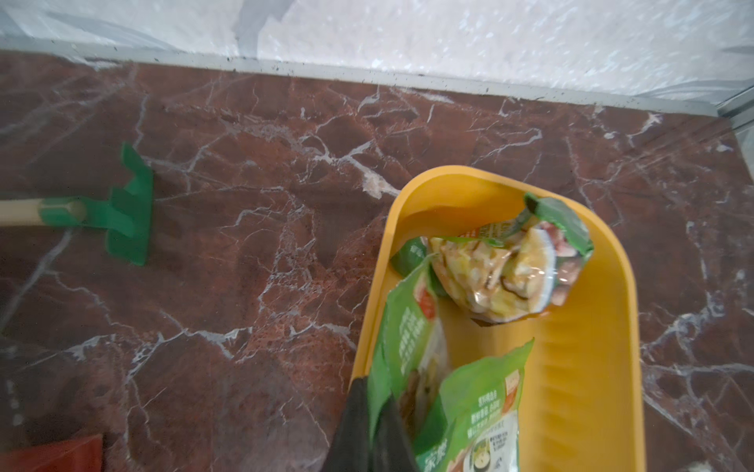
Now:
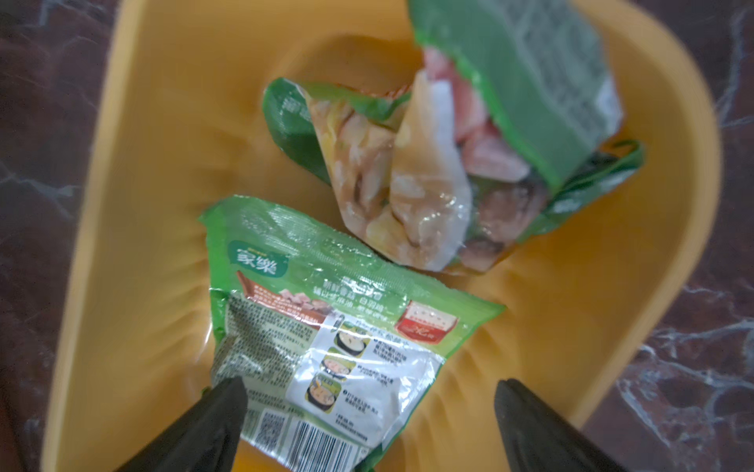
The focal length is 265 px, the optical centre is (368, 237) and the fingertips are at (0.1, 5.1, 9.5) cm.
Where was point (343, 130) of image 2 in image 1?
[474, 253]
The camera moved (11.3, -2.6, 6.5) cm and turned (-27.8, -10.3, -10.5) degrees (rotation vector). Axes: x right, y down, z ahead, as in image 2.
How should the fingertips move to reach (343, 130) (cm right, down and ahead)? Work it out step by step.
In image 1: (474, 253)
Lens distortion: small
Corrected for the turn = (474, 253) rotated by (27.8, 10.3, 10.5) degrees = (554, 141)
Shift in x = 554 - 343 = 211 px
Pixels from centre = 554 - 368 = 186 px
Depth = (focal length × move right - pixels from centre × move ahead) / shift = (265 × 11.3 - 186 × 6.5) / 211 = (2994.5 - 1209) / 211 = 1785.5 / 211 = 8.5 cm
Right of the camera ≈ -0.8 cm
Down from the camera ≈ -3.2 cm
From the fingertips = (right, down, depth) - fingertips = (-0.8, -3.2, 8.5) - (0.1, 5.1, 9.5) = (-0.9, -8.3, -1.0) cm
Between the fingers? no
